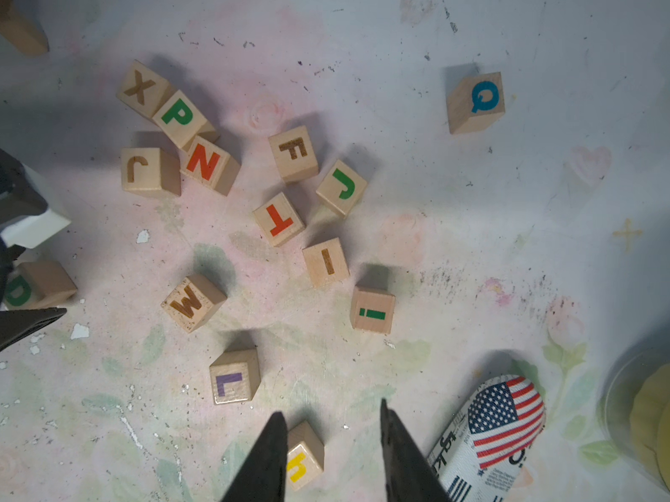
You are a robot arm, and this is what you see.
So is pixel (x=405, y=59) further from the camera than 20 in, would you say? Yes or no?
No

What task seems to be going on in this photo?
Wooden letter blocks on a table are being picked up or arranged.

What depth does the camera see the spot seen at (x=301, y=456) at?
8.5 in

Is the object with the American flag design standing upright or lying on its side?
Lying on its side

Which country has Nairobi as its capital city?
Kenya

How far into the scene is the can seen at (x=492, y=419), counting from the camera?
8.7 in

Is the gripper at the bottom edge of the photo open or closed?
Open

